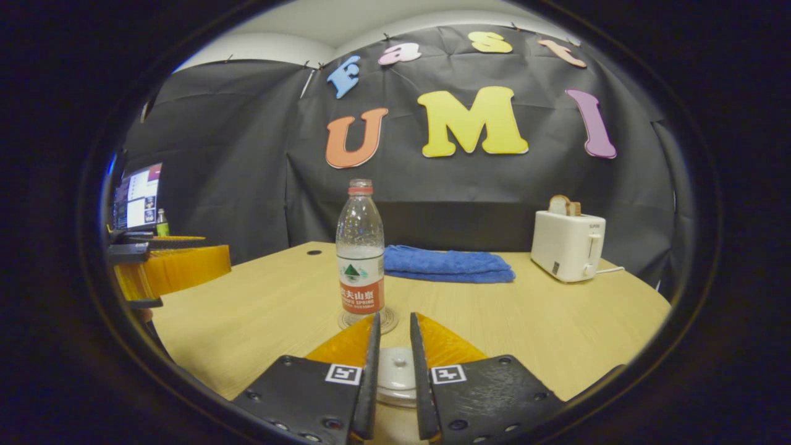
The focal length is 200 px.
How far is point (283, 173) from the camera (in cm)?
88.2
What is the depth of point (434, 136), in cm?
62.2
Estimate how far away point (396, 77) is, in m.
0.66
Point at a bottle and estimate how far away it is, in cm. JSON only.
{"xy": [361, 232], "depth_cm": 23.0}
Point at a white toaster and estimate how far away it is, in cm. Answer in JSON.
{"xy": [566, 235], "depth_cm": 30.6}
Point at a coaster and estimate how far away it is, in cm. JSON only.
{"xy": [347, 319], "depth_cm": 26.4}
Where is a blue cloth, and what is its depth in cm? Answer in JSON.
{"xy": [452, 266], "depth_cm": 44.6}
